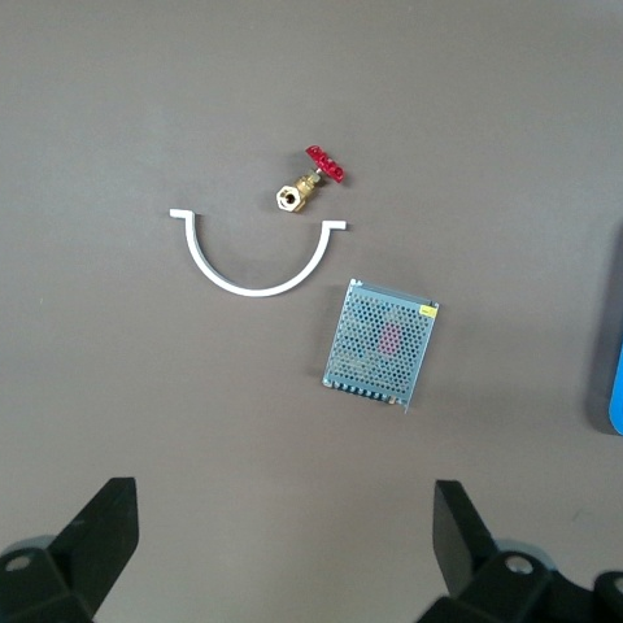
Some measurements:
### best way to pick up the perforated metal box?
Grip it by its opposite side edges

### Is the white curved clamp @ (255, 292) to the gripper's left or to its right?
Left.

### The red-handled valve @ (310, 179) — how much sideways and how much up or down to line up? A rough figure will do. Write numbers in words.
Zero centimetres to the right, eighteen centimetres up.

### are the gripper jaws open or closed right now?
Open, nothing between them

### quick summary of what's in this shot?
A gripper's black jaws over a plain grey surface with a small brass valve with a red handle, a white U-shaped bracket, a perforated metal box, and part of a blue object at the right edge.

